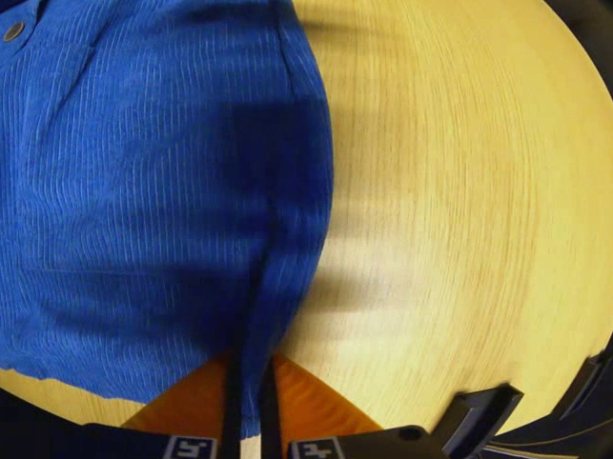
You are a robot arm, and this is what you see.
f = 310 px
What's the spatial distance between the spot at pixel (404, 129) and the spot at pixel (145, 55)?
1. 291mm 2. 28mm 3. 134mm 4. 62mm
3
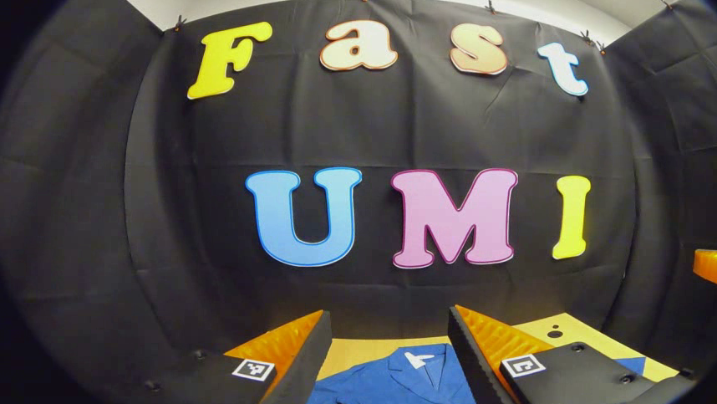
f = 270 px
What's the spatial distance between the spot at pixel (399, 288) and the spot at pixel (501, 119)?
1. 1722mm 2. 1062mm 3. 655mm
3
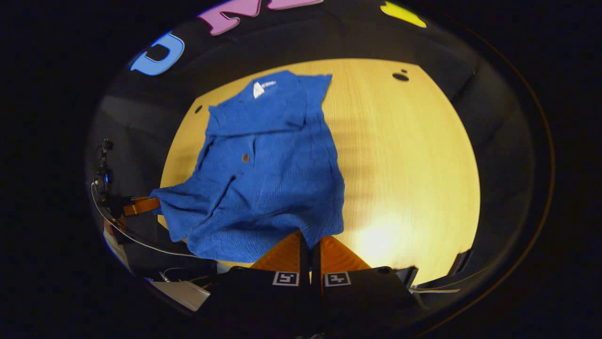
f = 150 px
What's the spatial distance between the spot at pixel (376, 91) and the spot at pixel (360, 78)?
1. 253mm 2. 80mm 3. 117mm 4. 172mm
2
